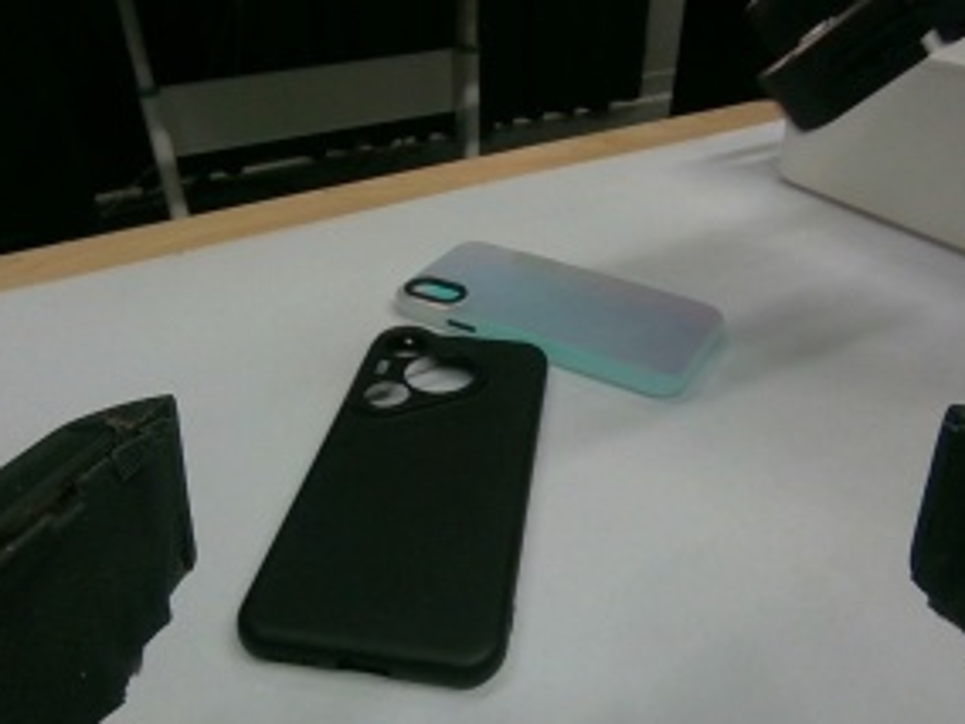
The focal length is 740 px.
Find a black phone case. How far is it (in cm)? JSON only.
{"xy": [378, 596], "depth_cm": 21.3}
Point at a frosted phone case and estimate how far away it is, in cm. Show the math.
Pixel: (616, 328)
Opposite edges: (427, 272), (706, 358)
Size in the image = √((706 − 427)² + (358 − 272)²) = 292 px
Real size ≈ 14.2 cm
Depth = focal length × real size / size in the image = 740 × 14.2 / 292 = 36.0 cm
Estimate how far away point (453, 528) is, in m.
0.235
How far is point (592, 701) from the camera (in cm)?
19.8
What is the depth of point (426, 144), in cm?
228.4
